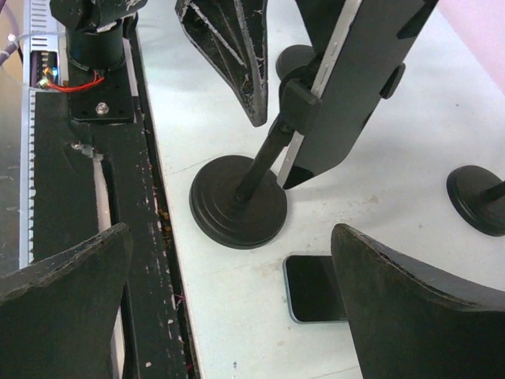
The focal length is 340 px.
<question>Swiping the phone away from the gripper: right or left, from the camera's view?
Options: right | left</question>
<answer>right</answer>
<question>Taking leftward in the camera view as positive, is the sideways position of the phone minus that of the gripper negative or positive?
Options: positive | negative</question>
<answer>negative</answer>
